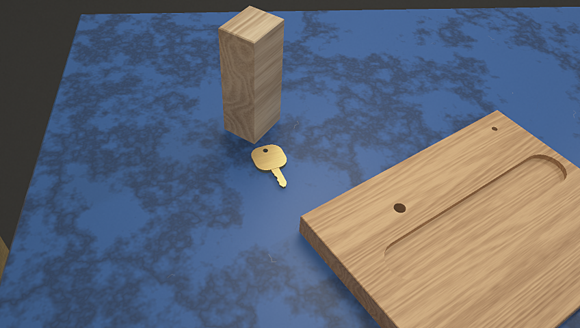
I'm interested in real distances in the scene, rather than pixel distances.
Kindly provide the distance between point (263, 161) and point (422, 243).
128 mm.
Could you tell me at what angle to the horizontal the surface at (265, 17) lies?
0°.
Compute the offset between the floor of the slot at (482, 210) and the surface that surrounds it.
4 mm.
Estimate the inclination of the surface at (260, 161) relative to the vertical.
90°.
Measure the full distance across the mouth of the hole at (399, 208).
8 mm.
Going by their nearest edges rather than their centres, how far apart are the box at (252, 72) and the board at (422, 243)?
85 mm.
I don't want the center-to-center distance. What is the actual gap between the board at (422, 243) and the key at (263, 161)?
36 mm.
